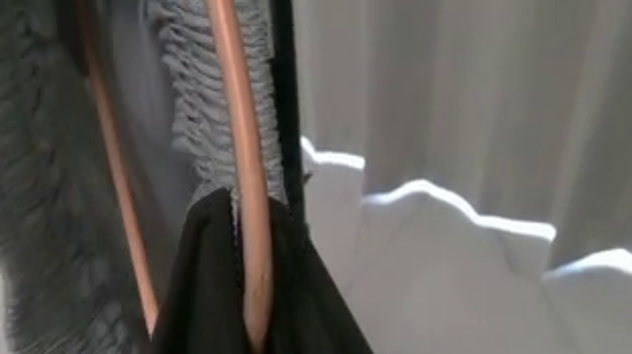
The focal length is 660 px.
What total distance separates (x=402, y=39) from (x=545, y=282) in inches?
21.81

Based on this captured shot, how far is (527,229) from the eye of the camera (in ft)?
4.79

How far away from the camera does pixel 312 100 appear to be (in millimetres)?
1618

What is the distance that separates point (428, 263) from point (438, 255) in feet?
0.10

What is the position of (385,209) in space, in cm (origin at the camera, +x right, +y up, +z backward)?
(15.1, -7.6, -155.8)

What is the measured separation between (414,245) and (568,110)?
15.69 inches

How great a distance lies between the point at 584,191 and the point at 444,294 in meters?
0.31

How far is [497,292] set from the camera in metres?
1.36

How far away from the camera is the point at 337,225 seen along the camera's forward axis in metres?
1.52

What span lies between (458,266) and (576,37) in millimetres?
489

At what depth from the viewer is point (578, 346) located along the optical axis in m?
1.26

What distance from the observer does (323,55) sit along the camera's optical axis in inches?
59.49

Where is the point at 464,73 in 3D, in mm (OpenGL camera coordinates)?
(273, 195, -1350)

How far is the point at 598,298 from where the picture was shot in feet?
4.41

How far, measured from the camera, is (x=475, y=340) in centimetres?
127.8

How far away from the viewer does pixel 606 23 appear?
112.4cm

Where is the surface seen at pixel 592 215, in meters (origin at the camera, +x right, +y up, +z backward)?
(0.502, -0.076, -1.335)
